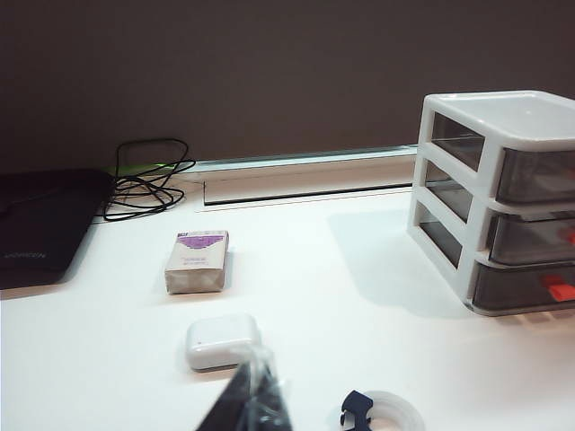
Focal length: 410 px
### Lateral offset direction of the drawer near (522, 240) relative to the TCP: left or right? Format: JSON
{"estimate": "right"}

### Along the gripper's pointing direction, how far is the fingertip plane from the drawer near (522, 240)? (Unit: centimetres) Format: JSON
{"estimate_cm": 20.6}

